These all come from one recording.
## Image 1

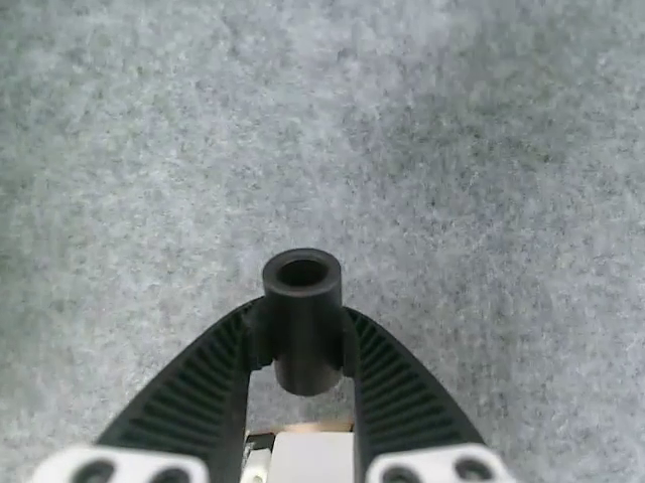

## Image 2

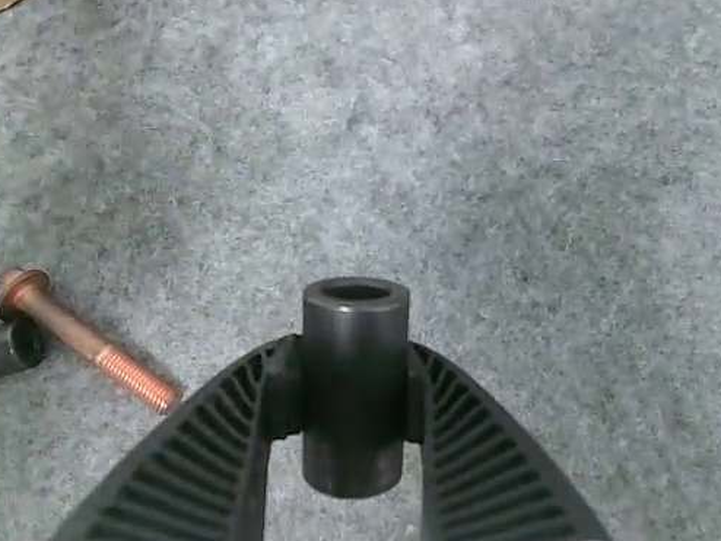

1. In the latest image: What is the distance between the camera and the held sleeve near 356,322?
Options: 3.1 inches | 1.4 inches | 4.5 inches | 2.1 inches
4.5 inches
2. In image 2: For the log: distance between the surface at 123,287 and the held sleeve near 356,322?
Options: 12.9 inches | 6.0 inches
6.0 inches
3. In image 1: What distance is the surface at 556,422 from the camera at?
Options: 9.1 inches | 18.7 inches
9.1 inches
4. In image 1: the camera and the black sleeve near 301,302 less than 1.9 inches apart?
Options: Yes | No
No
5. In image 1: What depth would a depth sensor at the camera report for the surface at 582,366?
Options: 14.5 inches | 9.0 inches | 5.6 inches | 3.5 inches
9.0 inches
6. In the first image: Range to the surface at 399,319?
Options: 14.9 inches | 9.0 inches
9.0 inches
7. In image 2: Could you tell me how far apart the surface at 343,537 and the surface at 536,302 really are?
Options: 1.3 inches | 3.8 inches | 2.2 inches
3.8 inches
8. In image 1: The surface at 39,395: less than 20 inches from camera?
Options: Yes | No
Yes
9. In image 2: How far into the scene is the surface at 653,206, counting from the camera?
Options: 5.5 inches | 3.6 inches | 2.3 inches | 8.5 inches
8.5 inches
